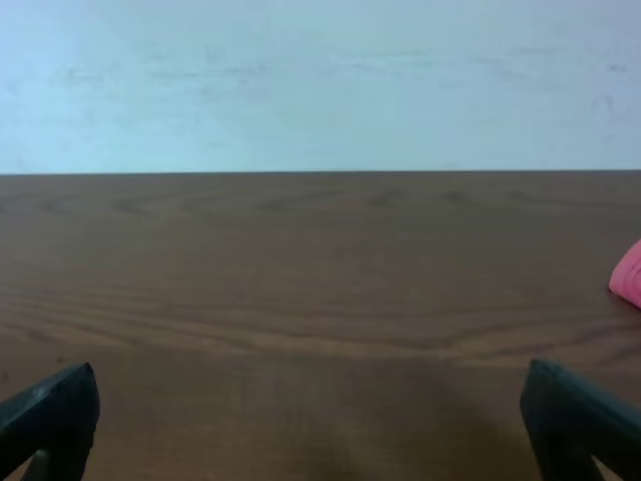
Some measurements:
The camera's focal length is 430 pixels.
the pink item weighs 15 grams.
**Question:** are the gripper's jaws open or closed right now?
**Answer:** the jaws are open, with a wide gap between them.

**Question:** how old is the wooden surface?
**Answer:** i can't tell its age from the photo.

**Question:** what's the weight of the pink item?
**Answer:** the pink item weighs 15 grams.

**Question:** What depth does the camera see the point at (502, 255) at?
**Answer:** 16.6 inches.

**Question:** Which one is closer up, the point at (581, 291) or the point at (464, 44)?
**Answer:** The point at (581, 291).

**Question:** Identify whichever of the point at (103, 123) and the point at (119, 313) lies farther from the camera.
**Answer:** The point at (103, 123).

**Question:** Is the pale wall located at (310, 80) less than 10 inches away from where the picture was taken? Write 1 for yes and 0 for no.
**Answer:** 0

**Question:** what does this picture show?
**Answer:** a dark brown wood-grain surface in front of a pale, bluish-white background, with two dark gripper fingers at the bottom corners and part of something pink at the right edge.

